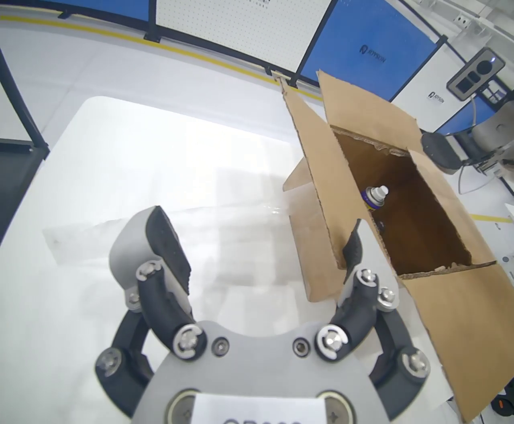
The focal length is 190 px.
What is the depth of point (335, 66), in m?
2.145
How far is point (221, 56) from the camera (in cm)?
191.1
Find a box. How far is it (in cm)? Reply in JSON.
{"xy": [449, 289], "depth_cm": 19.6}
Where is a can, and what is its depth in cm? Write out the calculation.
Position in the image: (375, 196)
Edges: (370, 187), (383, 205)
Size in the image = √((383 − 370)² + (205 − 187)²) = 22 px
Physical size ≈ 3.9 cm
Distance = focal length × physical size ÷ size in the image = 190 × 3.9 ÷ 22 = 33.7 cm
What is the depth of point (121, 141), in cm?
33.1
